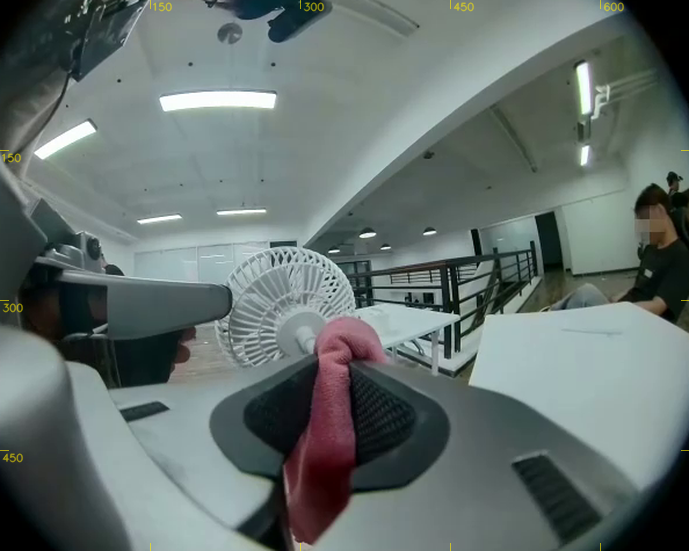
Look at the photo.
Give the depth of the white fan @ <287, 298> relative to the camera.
0.5 feet

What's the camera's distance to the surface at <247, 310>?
0.5 feet

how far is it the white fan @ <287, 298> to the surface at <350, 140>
9.7 feet

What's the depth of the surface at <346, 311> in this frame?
0.6 feet

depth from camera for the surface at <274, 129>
7.6 feet

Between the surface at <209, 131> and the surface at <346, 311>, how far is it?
12.3 feet

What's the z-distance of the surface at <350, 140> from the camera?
7.3 feet

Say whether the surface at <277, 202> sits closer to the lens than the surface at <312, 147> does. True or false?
False

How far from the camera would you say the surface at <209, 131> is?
6.2 feet

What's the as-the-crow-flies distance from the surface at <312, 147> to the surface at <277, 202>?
8.0 feet

